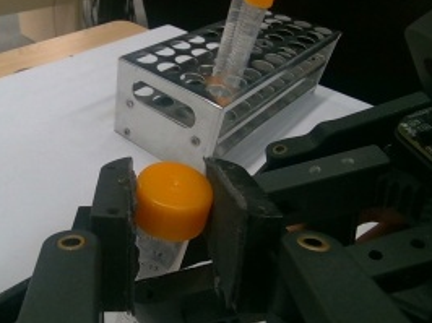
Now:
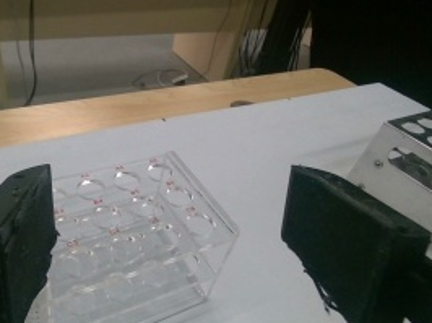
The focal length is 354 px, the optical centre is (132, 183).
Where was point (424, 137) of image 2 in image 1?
[155, 65]
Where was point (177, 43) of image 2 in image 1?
[23, 25]
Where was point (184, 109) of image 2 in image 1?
out of view
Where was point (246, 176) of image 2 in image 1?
[3, 150]
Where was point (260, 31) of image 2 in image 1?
out of view
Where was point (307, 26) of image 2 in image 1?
out of view
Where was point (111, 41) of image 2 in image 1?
out of view
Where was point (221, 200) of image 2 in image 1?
out of view
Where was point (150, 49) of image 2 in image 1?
out of view
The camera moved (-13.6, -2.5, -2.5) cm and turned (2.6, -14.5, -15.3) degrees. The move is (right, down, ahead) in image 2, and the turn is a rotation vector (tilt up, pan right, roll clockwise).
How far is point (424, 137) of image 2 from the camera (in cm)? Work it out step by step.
Same point in image 1: (155, 65)
Lens distortion: small
Corrected for the turn = (155, 65) rotated by (-2.6, 14.5, 15.3) degrees = (277, 99)
Disparity in x = 277 - 424 = -147 px
Pixels from centre = 277 - 132 = 145 px
Depth = (focal length · move right - pixels from centre · move ahead) / disparity = (354 · (-13.6) - 145 · (-2.5)) / (-147) = (-4814.4 - (-362.5)) / (-147) = -4451.9 / (-147) = 30.3 cm
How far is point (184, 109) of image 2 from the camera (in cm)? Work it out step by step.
Same point in image 1: out of view, so can't triangulate
Depth ≈ 47.5 cm
